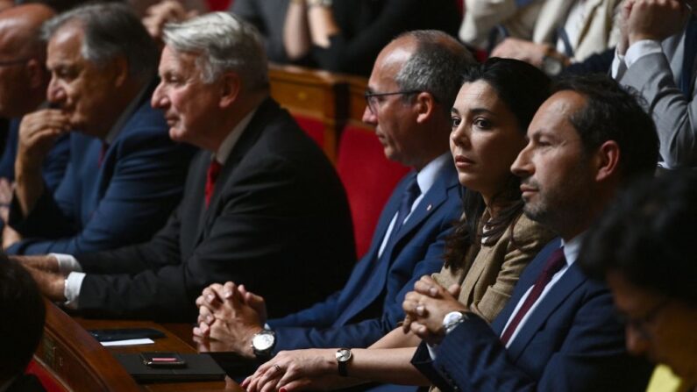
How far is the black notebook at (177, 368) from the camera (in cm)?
464.7
